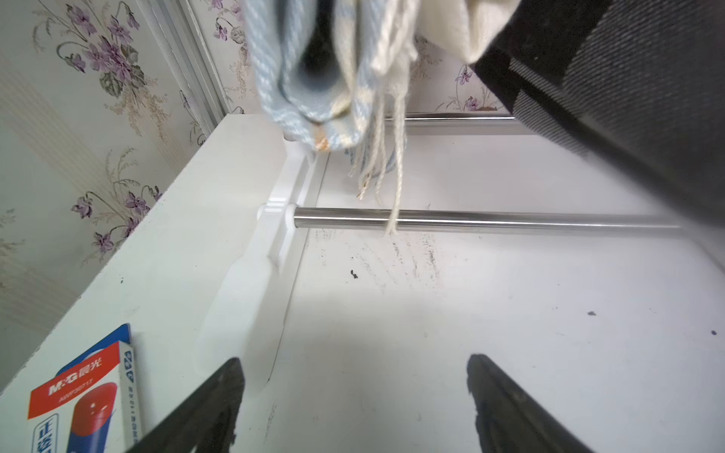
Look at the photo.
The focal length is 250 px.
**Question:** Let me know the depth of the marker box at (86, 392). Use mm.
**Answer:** I'd say 153 millimetres.

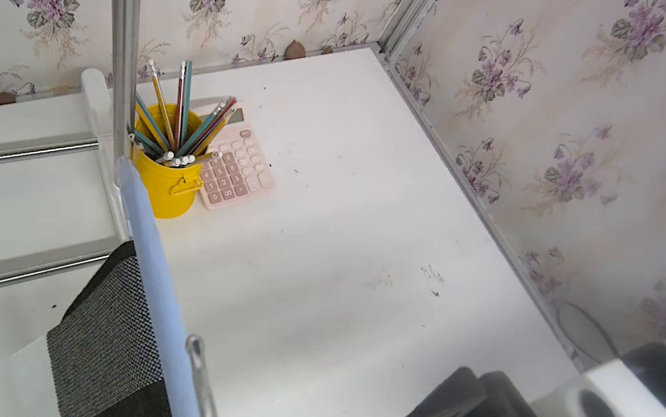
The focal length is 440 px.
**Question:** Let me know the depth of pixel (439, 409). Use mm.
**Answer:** I'd say 283 millimetres.

